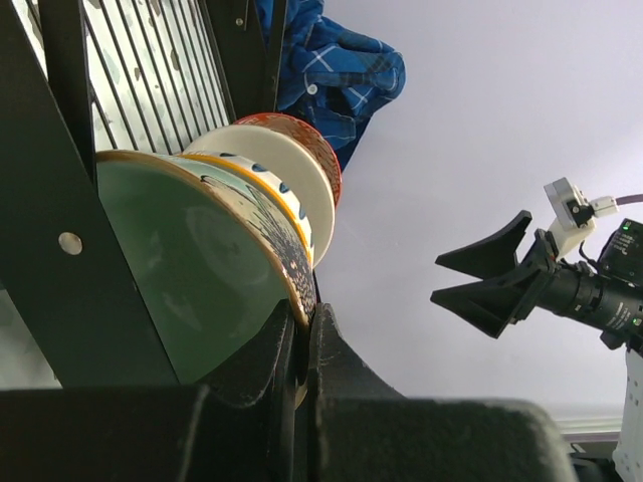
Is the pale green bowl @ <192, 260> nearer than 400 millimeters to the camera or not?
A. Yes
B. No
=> A
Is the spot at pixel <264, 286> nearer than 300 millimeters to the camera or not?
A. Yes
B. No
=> A
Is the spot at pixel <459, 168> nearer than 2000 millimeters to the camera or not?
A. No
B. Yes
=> B
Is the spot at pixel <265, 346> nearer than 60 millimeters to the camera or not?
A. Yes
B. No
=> B
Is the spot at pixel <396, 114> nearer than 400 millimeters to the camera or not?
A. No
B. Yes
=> A
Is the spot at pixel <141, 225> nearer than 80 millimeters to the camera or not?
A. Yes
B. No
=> B
